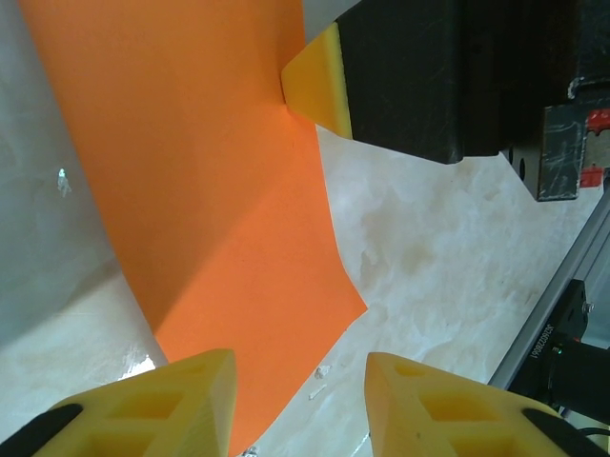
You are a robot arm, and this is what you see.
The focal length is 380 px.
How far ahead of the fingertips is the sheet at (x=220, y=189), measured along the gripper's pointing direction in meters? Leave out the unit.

0.060

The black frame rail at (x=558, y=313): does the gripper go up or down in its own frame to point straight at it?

down

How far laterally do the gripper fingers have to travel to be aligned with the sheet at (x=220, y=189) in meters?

left by 0.030

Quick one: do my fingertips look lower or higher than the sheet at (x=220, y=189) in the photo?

lower

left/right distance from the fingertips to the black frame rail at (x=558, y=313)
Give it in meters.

right by 0.255

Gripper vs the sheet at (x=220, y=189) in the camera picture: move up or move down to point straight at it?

up

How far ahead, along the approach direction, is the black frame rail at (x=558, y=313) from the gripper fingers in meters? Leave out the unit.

0.229

